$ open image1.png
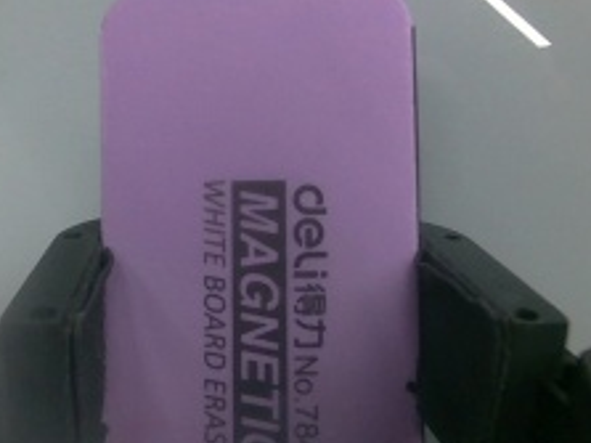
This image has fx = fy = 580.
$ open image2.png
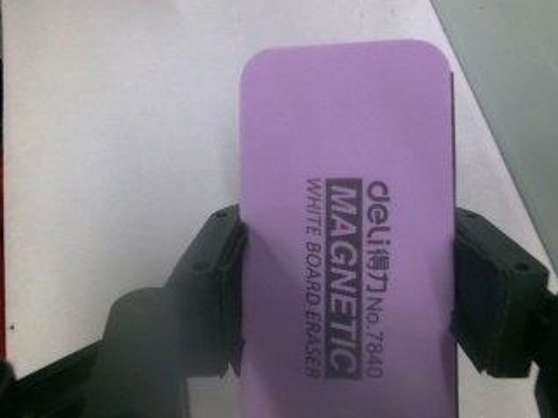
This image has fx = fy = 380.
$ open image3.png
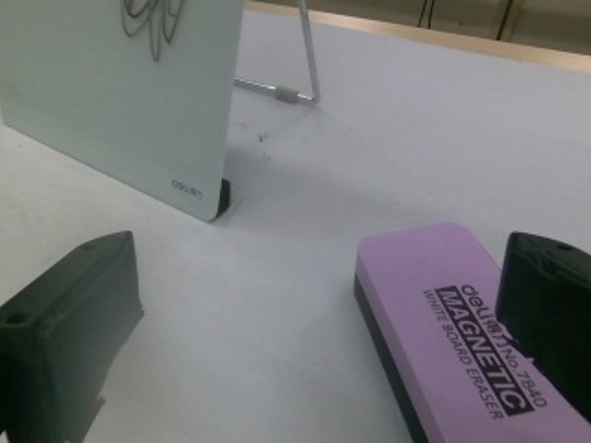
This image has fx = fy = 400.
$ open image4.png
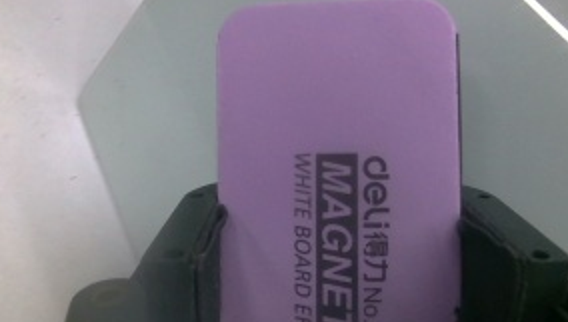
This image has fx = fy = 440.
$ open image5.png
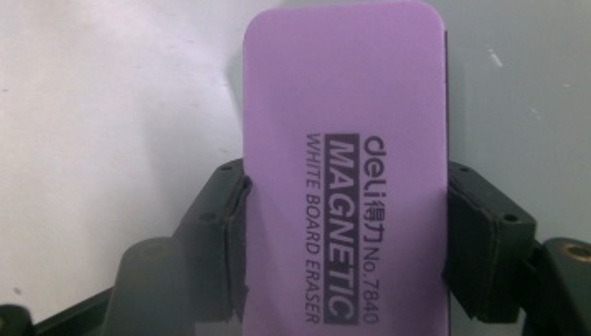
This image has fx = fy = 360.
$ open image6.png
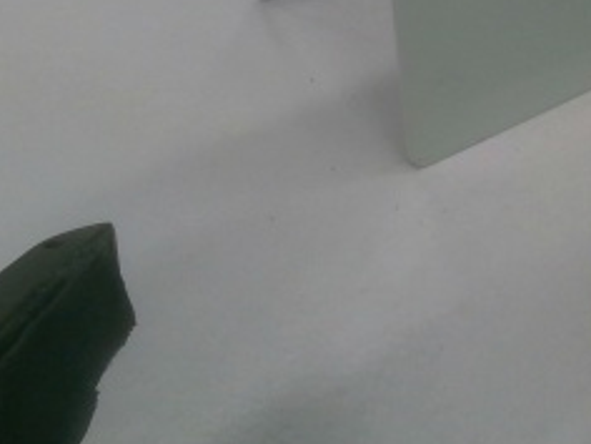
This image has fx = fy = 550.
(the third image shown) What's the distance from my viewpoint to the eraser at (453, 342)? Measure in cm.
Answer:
The eraser at (453, 342) sits about 13.3 cm away.
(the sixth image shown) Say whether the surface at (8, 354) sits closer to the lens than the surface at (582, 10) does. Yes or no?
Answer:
yes
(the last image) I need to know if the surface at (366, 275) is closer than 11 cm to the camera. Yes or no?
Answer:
no
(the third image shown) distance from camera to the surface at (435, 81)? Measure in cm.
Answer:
34.1 cm, roughly.
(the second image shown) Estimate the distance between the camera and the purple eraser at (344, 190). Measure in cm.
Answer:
I'd estimate 7.8 cm.
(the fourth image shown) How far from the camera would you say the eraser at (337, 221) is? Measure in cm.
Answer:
8.5 cm or so.
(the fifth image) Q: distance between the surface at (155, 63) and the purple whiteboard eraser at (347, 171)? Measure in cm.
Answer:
Just about 12.2 cm.
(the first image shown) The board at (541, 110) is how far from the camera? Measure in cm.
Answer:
Around 12.0 cm.
